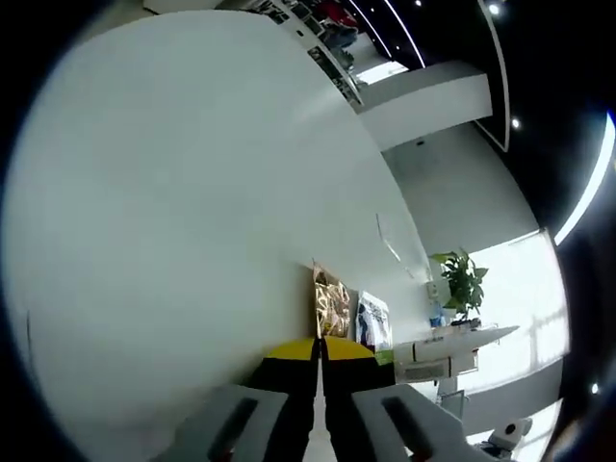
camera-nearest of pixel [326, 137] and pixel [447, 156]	pixel [326, 137]
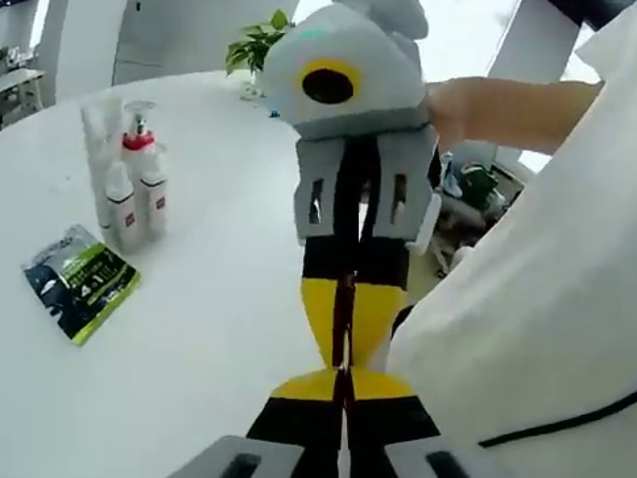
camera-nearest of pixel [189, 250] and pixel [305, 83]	pixel [305, 83]
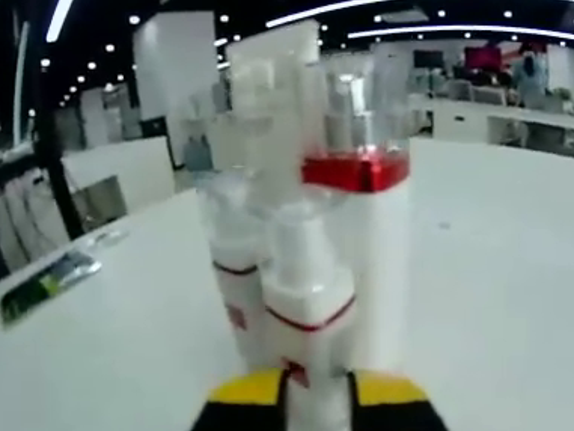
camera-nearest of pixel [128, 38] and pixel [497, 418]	pixel [497, 418]
